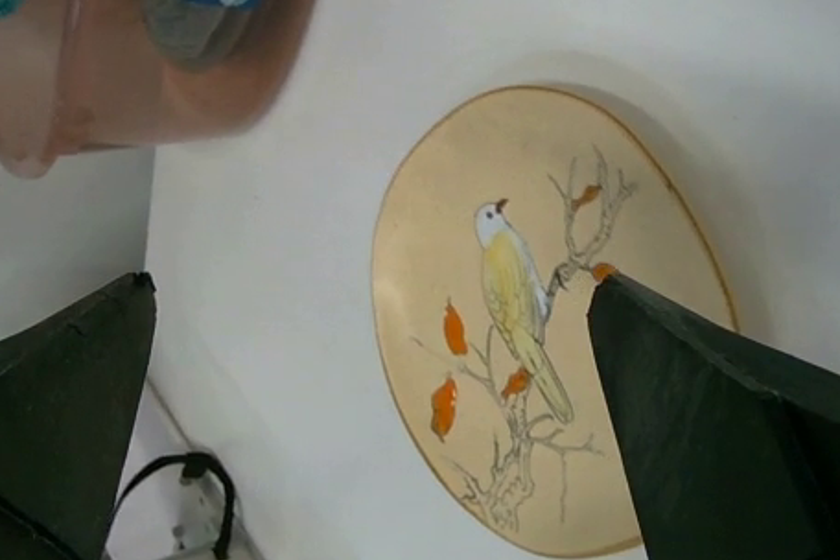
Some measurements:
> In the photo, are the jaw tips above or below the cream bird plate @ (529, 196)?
below
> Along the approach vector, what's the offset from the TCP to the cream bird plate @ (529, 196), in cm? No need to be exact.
about 13 cm
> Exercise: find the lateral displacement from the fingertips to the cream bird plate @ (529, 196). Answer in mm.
right: 69 mm
